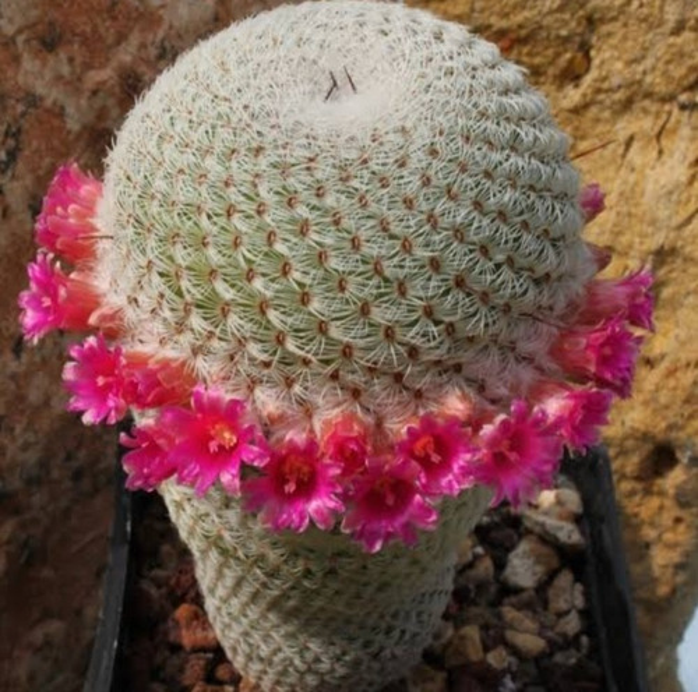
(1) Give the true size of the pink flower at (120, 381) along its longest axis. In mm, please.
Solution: 18 millimetres
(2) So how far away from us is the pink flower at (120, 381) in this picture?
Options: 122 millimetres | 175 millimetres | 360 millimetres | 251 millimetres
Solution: 251 millimetres
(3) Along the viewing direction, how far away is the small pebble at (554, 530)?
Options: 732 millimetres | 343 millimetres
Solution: 343 millimetres
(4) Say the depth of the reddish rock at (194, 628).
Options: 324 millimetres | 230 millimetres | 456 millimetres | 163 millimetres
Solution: 324 millimetres
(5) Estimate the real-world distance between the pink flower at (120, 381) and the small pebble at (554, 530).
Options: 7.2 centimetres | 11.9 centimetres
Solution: 11.9 centimetres
